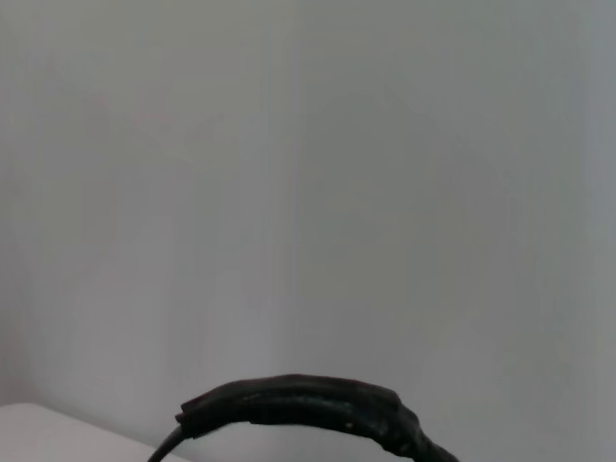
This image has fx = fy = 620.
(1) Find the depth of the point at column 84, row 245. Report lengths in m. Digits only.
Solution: 0.739
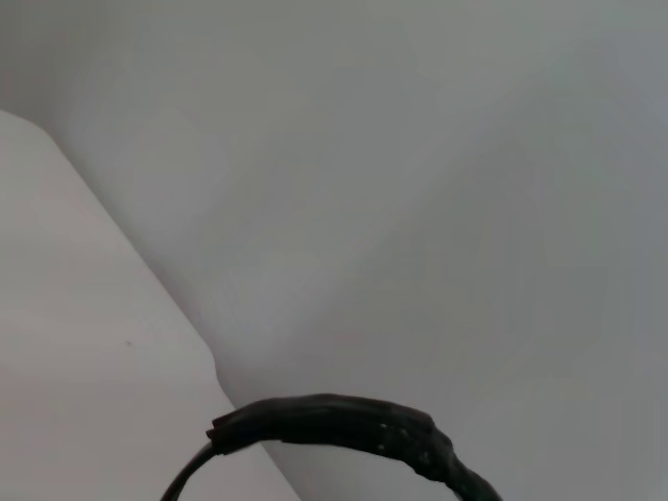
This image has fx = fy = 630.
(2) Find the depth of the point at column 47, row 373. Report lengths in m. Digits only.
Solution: 0.412
